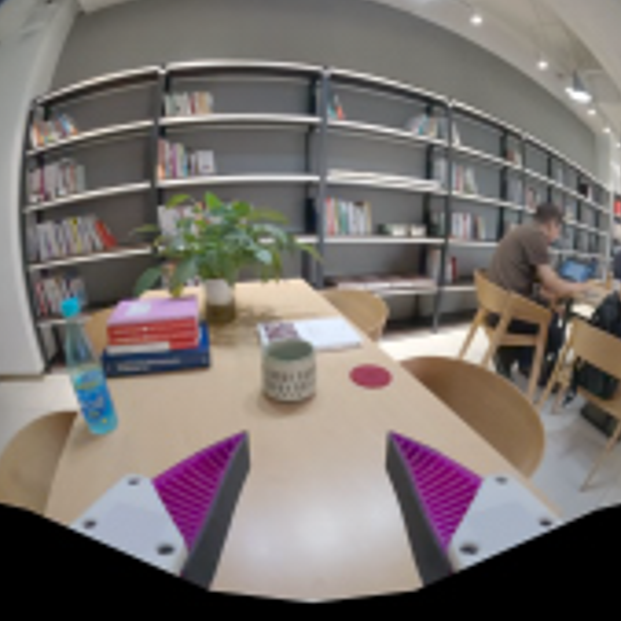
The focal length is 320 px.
From the camera, point (446, 229) is more distant than point (211, 75) by sixty-seven centimetres.
Point (497, 292) appears at a camera distance of one hundred forty-nine centimetres.
Of the two, point (244, 534) and point (431, 233), the one nearest the camera is point (244, 534).
Along the camera's viewing axis, point (428, 211) is two hundred fifty-five centimetres out.
Judging by eye, point (266, 306) is one hundred five centimetres from the camera.
The actual distance between point (446, 229) and point (266, 306) is close to one hundred ninety-two centimetres.
